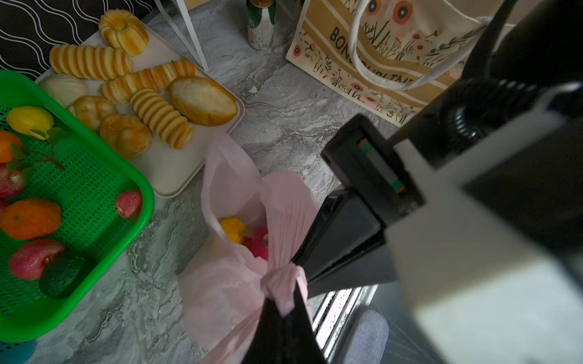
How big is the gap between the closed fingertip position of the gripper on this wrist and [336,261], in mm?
30

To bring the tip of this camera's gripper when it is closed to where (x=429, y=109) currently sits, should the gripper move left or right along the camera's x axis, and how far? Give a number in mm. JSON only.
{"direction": "right", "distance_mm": 89}

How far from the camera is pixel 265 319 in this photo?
0.219 ft

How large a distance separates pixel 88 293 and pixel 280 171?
42.4cm

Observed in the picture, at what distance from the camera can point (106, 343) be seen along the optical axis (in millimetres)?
367

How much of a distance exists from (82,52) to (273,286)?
0.607 m

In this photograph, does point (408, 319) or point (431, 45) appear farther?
point (408, 319)

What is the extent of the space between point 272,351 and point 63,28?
66.8cm

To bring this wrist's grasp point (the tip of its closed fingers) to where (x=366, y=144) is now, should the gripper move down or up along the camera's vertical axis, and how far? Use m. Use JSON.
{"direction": "up", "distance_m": 0.063}

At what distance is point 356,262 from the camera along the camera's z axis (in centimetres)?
10.2

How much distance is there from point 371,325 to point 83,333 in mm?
534

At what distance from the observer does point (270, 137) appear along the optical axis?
49.5cm

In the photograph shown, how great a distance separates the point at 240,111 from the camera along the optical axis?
491 millimetres

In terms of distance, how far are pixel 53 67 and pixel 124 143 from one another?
22.6 centimetres

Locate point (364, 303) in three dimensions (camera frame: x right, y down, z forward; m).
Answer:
(0.170, 0.271, 0.442)

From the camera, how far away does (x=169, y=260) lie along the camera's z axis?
40.9 centimetres

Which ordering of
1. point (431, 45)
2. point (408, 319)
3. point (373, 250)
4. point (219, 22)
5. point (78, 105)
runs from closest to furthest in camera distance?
point (373, 250) < point (431, 45) < point (78, 105) < point (408, 319) < point (219, 22)

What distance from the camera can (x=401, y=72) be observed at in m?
0.397

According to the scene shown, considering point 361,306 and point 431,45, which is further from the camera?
point 361,306

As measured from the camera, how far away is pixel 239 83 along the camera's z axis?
513mm

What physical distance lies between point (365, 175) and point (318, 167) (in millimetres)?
399

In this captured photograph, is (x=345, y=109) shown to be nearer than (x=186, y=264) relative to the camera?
No

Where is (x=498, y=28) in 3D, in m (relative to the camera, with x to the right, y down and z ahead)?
(0.107, -0.067, 0.102)

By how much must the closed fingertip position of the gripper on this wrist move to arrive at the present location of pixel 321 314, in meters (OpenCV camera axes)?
(0.075, 0.232, 0.334)

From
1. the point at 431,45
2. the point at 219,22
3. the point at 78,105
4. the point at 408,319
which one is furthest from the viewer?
the point at 219,22

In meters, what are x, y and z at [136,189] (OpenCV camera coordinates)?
(-0.309, 0.037, 0.421)

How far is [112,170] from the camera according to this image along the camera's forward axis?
0.422 metres
